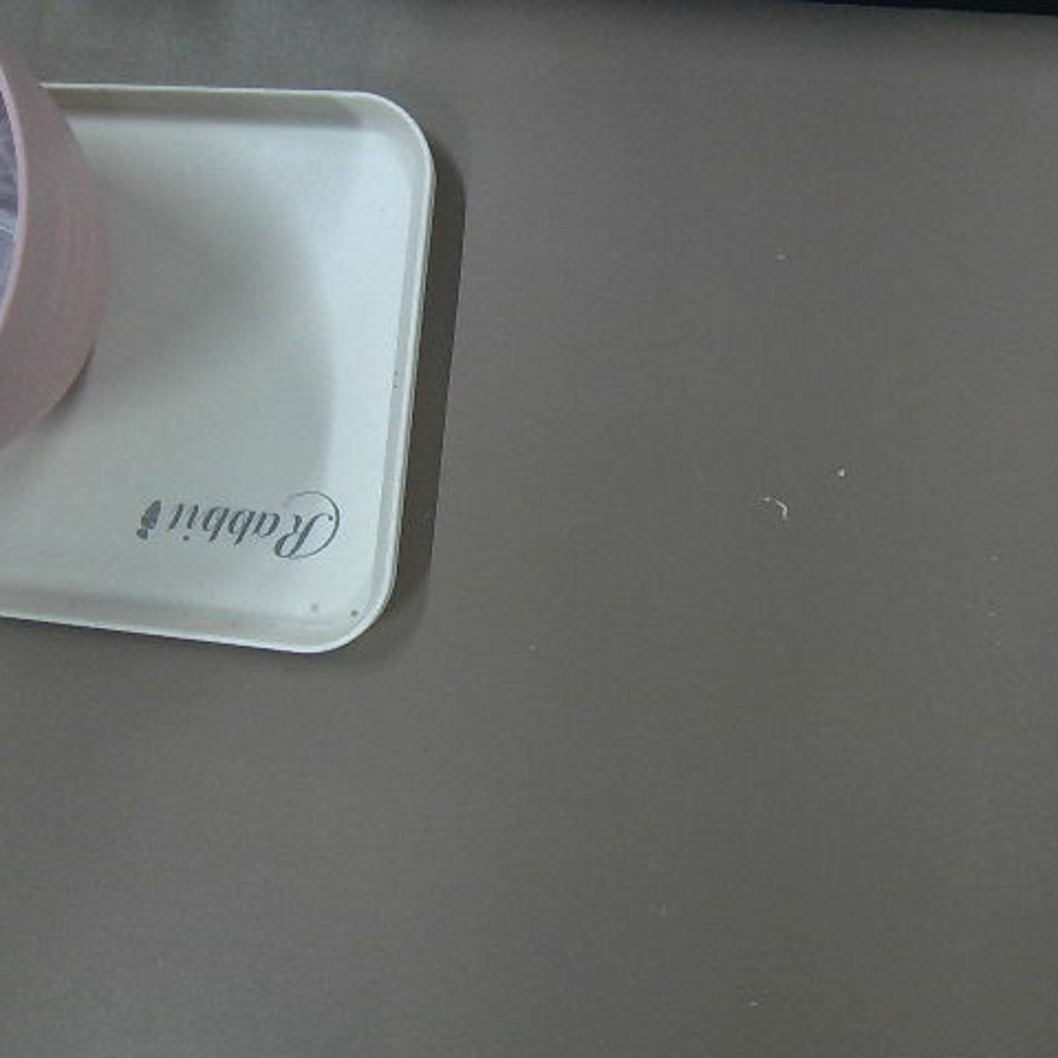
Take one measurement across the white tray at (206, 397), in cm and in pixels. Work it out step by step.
Real size ≈ 22.7 cm
Edge pixels: (167, 635), (224, 89)
Size in pixels = √((224 - 167)² + (635 - 89)²) = 549 px
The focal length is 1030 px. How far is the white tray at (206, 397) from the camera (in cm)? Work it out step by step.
Distance = focal length × real size / size in pixels = 1030 × 22.7 / 549 = 42.6 cm
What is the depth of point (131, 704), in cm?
42.9
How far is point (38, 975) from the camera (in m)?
0.43
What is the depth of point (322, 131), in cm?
41.8
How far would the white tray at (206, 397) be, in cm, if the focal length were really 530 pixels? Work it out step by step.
Distance = focal length × real size / size in pixels = 530 × 22.7 / 549 = 21.9 cm
